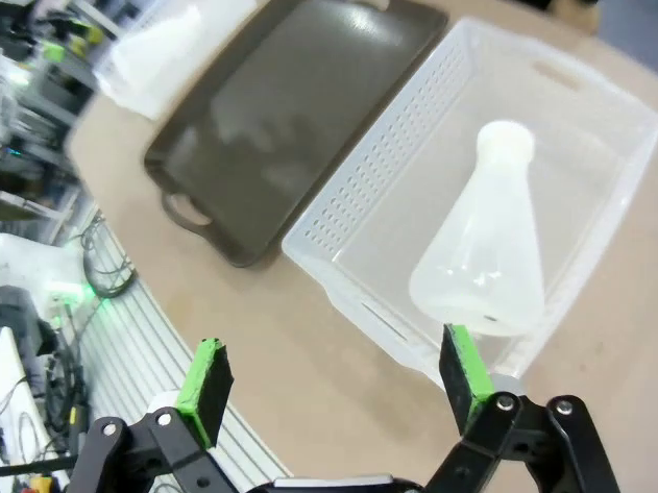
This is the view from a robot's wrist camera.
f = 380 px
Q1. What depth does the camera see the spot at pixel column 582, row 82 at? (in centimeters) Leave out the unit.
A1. 25.9

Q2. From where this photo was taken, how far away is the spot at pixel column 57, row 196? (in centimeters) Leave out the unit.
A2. 232.3

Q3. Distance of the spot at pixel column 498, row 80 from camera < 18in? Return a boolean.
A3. true

